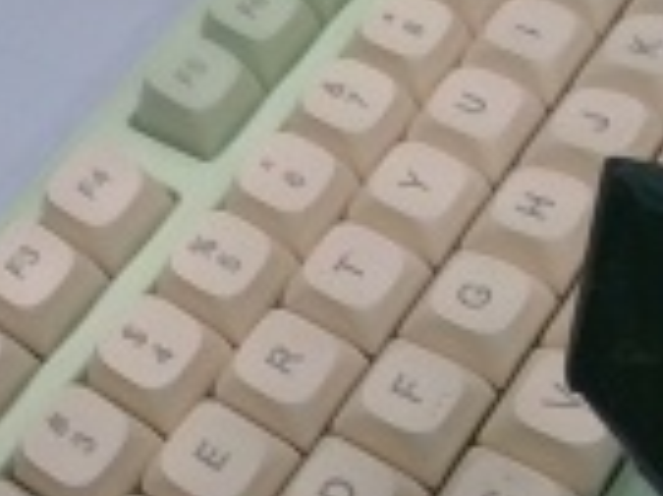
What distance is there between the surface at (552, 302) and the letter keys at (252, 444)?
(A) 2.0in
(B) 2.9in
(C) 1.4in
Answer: (A) 2.0in
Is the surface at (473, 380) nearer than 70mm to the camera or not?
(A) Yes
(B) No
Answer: (B) No
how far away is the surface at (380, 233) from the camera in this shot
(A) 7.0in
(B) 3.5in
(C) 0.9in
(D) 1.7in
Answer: (A) 7.0in
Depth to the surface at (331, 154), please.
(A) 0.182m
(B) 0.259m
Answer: (A) 0.182m
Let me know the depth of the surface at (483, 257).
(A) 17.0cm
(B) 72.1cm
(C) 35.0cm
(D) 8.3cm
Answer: (A) 17.0cm
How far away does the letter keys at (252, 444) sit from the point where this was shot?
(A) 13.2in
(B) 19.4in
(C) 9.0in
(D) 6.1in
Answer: (D) 6.1in
